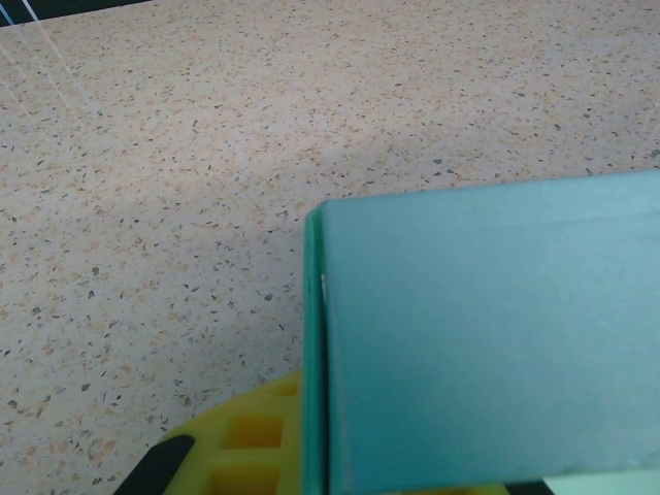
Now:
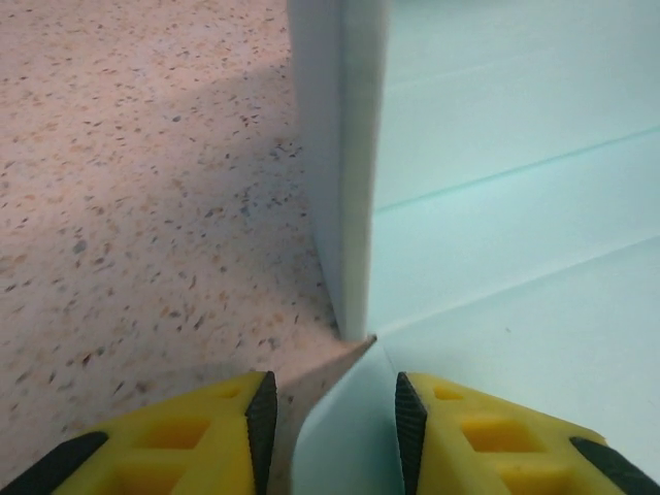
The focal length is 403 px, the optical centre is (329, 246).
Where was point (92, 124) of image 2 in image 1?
[190, 288]
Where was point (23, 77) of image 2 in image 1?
[136, 220]
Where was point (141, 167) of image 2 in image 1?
[230, 353]
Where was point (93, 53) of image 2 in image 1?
[200, 199]
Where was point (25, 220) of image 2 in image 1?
[119, 397]
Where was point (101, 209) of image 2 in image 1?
[188, 400]
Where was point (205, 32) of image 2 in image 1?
[306, 189]
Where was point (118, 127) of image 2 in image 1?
[213, 297]
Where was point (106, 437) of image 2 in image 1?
on the gripper
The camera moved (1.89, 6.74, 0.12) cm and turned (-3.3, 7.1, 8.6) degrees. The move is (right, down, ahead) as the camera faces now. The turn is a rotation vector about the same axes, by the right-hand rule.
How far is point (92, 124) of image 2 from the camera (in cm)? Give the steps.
Same point in image 1: (190, 288)
Lens distortion: small
Without the rotation = (190, 288) rotated by (3.3, -7.1, -8.6) degrees = (139, 291)
Disparity in y = 291 - 124 = 167 px
Pixels from centre = 291 - 246 = 45 px
Depth = (focal length · move down - pixels from centre · move ahead) / disparity = (403 · 6.74 - 45 · 0.12) / 167 = (2716.22 - 5.4) / 167 = 2710.82 / 167 = 16.2 cm
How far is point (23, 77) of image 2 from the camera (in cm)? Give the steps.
Same point in image 1: (136, 220)
Lens distortion: small
Without the rotation = (136, 220) rotated by (3.3, -7.1, -8.6) degrees = (66, 229)
Disparity in y = 229 - 77 = 152 px
Pixels from centre = 229 - 246 = -17 px
Depth = (focal length · move down - pixels from centre · move ahead) / disparity = (403 · 6.74 - (-17) · 0.12) / 152 = (2716.22 - (-2.04)) / 152 = 2718.26 / 152 = 17.9 cm
